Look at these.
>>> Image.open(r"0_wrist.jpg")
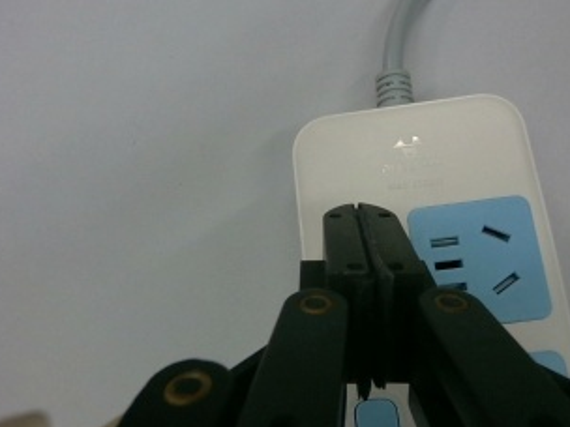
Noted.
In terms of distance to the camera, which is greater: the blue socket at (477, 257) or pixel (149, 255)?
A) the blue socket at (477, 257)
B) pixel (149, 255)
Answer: B
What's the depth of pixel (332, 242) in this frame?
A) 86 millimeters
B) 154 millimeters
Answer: A
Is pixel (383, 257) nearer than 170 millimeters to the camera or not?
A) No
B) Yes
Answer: B
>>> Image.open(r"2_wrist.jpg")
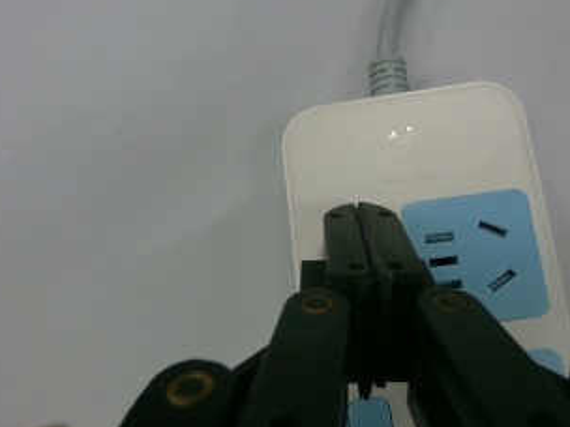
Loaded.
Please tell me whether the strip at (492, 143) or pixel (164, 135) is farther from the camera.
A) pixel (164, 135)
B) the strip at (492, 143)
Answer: A
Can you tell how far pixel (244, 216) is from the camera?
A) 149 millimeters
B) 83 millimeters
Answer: A
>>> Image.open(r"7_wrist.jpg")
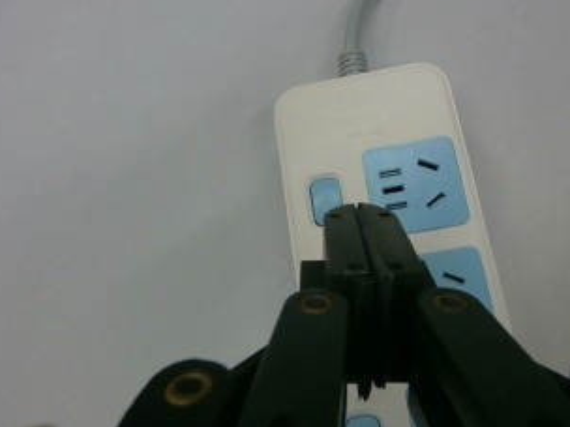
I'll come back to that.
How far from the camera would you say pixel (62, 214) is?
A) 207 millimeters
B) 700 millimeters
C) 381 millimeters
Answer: A
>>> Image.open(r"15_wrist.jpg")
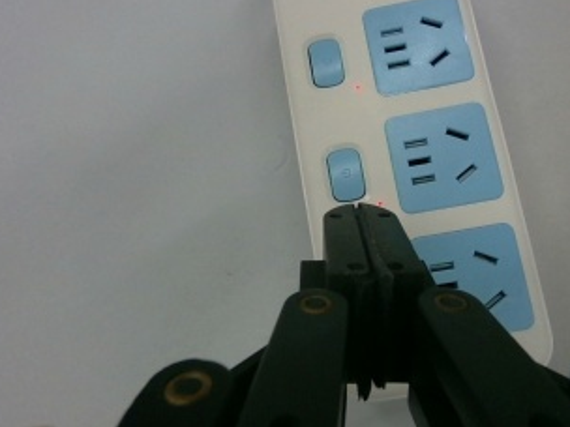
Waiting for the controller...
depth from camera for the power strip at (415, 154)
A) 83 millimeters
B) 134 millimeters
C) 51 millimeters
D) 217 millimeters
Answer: B
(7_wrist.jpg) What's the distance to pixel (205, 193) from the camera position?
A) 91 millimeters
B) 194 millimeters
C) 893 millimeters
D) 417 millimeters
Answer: B
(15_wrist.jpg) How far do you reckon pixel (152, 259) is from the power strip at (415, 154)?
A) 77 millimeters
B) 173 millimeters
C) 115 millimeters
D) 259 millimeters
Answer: C
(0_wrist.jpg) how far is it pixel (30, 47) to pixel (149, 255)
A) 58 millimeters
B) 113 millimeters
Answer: B
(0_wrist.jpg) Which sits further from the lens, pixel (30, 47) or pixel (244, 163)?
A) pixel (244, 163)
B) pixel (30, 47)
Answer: B
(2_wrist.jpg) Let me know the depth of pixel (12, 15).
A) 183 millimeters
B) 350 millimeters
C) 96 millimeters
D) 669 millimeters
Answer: A
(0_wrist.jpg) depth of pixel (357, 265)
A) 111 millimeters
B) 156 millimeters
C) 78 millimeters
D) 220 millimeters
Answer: C
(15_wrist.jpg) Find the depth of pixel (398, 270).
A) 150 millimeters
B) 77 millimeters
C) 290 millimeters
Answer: B
